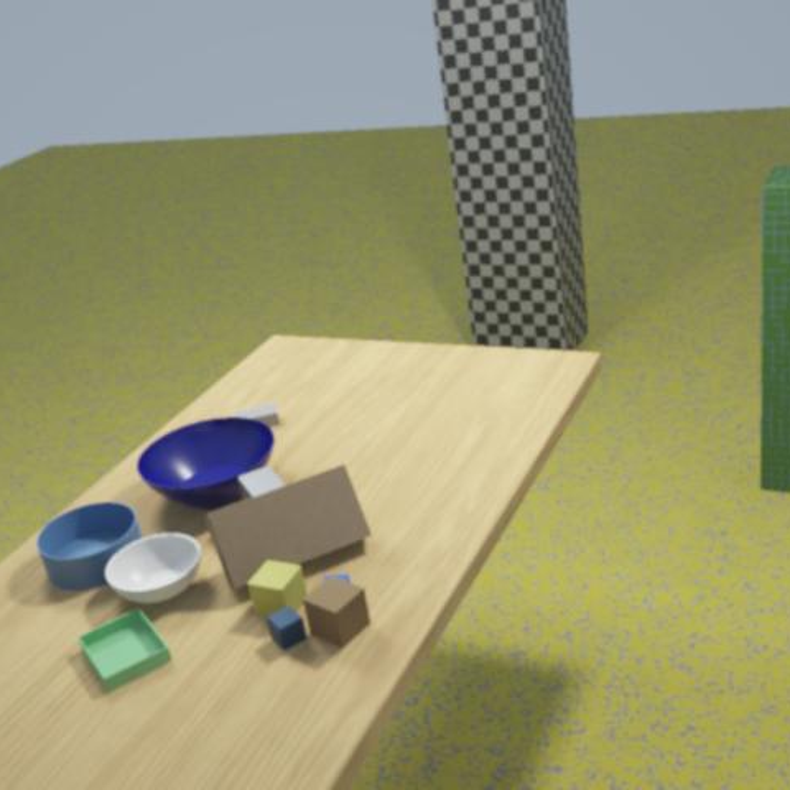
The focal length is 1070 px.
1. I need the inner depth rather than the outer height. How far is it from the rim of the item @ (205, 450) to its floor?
2.1 inches
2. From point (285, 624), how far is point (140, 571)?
9.6 inches
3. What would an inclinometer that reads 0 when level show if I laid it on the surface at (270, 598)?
90 degrees
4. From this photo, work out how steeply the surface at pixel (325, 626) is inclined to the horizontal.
90 degrees
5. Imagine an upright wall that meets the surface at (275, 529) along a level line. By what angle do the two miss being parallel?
34 degrees
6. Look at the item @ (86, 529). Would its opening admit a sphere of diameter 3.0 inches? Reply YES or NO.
YES
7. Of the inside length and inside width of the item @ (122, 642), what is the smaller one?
2.7 inches
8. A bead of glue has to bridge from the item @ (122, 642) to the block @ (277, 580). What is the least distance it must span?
4.0 inches
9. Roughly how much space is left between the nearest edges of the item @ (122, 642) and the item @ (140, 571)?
0.4 inches
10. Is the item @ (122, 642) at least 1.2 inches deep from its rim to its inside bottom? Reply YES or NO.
NO
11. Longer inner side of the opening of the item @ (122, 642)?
3.3 inches
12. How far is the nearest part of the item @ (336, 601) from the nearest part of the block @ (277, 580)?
1.4 inches
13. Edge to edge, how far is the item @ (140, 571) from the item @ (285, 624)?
5.0 inches
